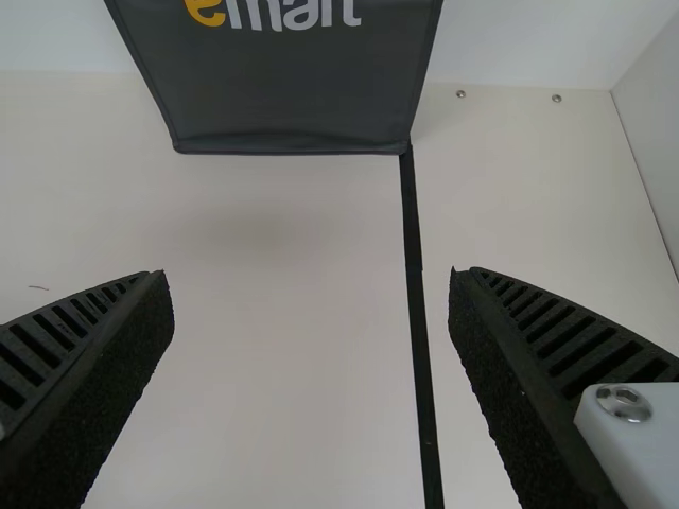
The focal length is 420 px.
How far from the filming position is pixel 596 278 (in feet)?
1.564

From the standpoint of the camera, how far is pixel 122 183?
19.81 inches

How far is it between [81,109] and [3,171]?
12.2cm

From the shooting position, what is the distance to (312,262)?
1.541ft

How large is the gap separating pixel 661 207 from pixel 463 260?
26.6 cm

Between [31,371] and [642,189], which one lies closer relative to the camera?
[31,371]

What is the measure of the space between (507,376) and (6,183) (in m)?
0.612

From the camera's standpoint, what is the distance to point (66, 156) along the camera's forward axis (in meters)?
0.517

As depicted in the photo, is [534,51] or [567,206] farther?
[534,51]

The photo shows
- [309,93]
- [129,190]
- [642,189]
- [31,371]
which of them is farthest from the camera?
[642,189]

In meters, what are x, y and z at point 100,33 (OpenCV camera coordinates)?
(-0.307, -0.282, 0.527)

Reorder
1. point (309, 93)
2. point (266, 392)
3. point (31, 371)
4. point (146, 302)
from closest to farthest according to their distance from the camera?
point (31, 371) < point (146, 302) < point (266, 392) < point (309, 93)

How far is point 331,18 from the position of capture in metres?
0.356

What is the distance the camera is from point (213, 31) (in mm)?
366

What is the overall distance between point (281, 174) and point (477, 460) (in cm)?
37.9

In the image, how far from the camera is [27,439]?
6.2 centimetres

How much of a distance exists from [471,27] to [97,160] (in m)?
0.499

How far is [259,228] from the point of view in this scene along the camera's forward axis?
1.590ft

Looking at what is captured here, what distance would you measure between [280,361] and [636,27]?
593 mm

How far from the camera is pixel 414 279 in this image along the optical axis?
466 mm

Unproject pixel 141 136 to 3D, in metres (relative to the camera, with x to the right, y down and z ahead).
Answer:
(-0.257, -0.152, 0.534)

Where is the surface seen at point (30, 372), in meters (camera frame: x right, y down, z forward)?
(-0.056, 0.021, 0.074)

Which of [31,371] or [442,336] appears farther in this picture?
[442,336]
